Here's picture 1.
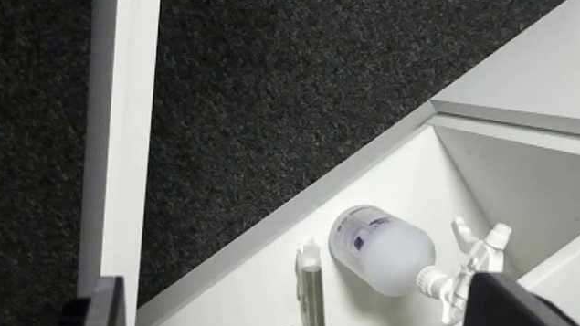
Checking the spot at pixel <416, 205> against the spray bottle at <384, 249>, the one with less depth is the spray bottle at <384, 249>.
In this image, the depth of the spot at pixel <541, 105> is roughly 70.7 cm.
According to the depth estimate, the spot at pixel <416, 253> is 71.9 cm from the camera.
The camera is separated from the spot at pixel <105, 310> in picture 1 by 13.4 cm.
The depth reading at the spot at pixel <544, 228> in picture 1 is 78.2 cm.
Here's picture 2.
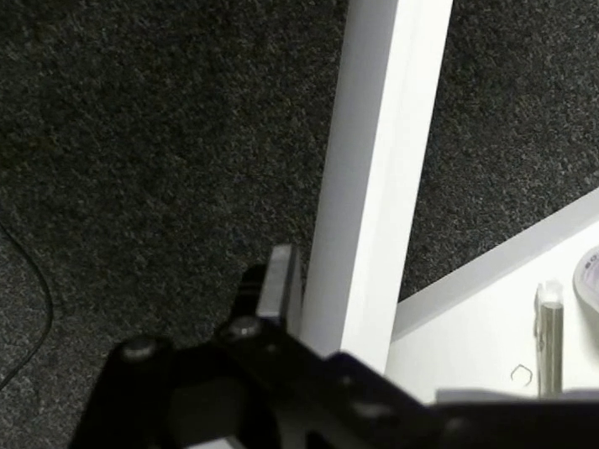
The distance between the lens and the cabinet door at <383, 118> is 18.7 cm.
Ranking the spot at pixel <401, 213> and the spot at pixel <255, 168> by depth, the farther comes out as the spot at pixel <255, 168>.
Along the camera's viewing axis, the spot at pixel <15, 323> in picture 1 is 88.9 cm out.
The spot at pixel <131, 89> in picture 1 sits 26.8 cm from the camera.
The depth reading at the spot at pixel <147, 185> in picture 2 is 85.9 cm.
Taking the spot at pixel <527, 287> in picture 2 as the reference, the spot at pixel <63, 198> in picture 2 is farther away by 16.3 cm.
